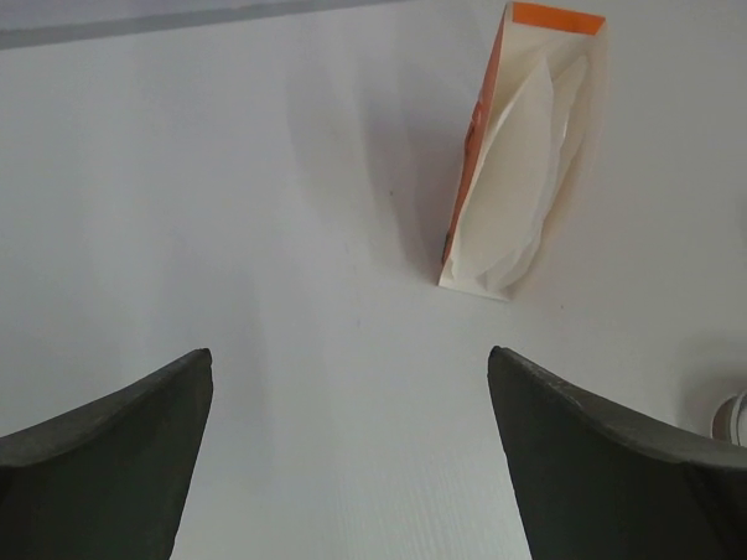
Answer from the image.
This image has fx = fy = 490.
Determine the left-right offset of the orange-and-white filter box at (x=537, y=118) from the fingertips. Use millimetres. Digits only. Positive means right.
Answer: 104
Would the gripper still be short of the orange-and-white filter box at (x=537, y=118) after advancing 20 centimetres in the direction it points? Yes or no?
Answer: No.
